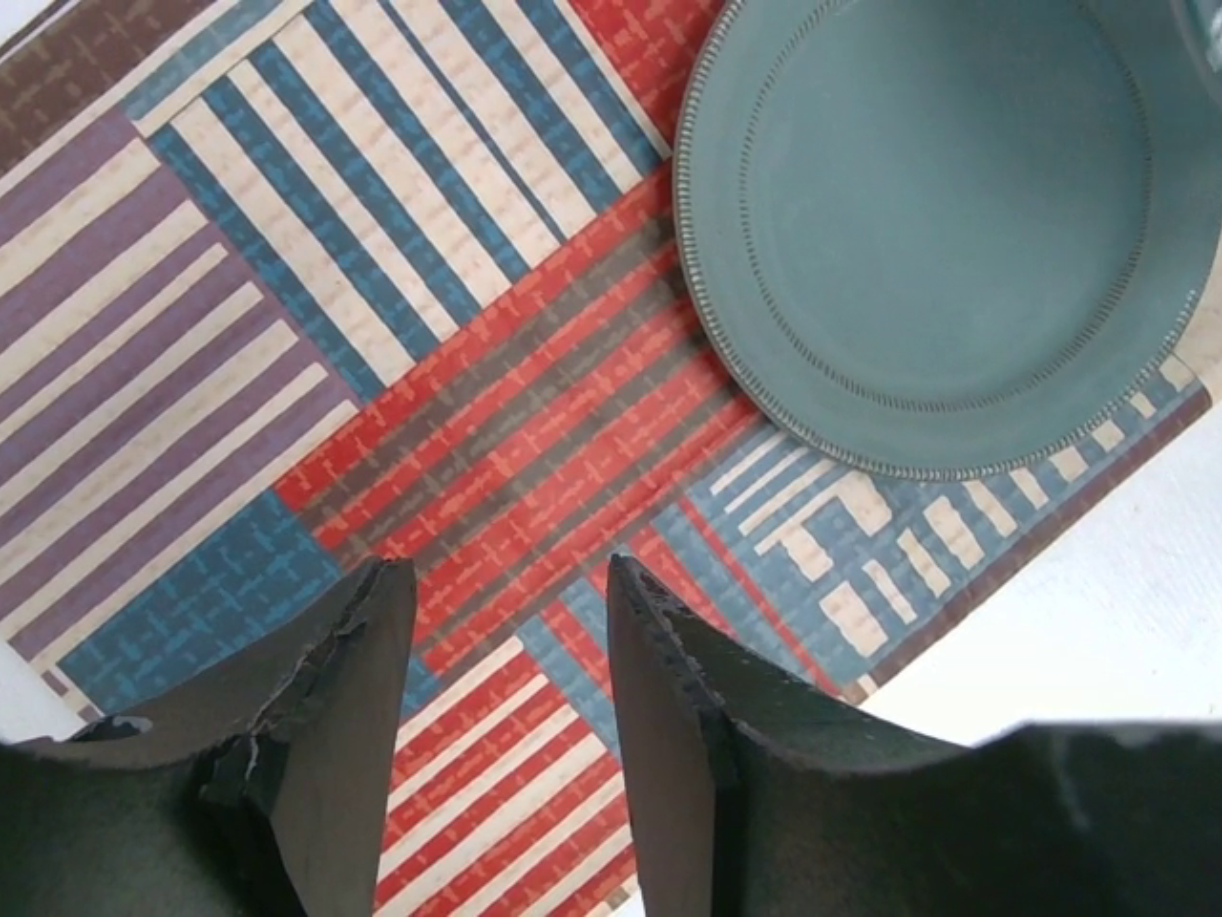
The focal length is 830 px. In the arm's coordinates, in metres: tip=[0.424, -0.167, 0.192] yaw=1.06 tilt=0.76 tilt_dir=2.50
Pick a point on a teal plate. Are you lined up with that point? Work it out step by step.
Teal plate: at (955, 157)
Spot straight below the gripper: (456, 458)
Error right in the picture ≈ 0.193 m
Error up in the picture ≈ 0.115 m
Picture right, in the arm's axes = (cos(yaw), sin(yaw)) = (cos(1.06), sin(1.06)) = (0.489, 0.872)
Picture up, in the arm's axes = (-sin(yaw), cos(yaw)) = (-0.872, 0.489)
Move = error right × picture right + error up × picture up = 0.193 × (0.489, 0.872) + 0.115 × (-0.872, 0.489) = (-0.006, 0.225) m
Goal = tip + move = (0.424, -0.167) + (-0.006, 0.225) = (0.418, 0.058) m
Length of the move = √((-0.006)² + 0.225²) = 0.225 m
Lined up (within 0.02 m)? 0.225 ≥ 0.02, so no
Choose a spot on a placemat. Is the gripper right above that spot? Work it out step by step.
Placemat: at (230, 323)
Spot straight below the gripper: (456, 458)
Error right in the picture ≈ -0.082 m
Error up in the picture ≈ 0.050 m
Picture right, in the arm's axes = (cos(yaw), sin(yaw)) = (cos(1.06), sin(1.06)) = (0.489, 0.872)
Picture up, in the arm's axes = (-sin(yaw), cos(yaw)) = (-0.872, 0.489)
Move = error right × picture right + error up × picture up = -0.082 × (0.489, 0.872) + 0.050 × (-0.872, 0.489) = (-0.084, -0.047) m
Goal = tip + move = (0.424, -0.167) + (-0.084, -0.047) = (0.340, -0.214) m
Length of the move = √((-0.084)² + (-0.047)²) = 0.096 m
Lined up (within 0.02 m)? 0.096 ≥ 0.02, so no
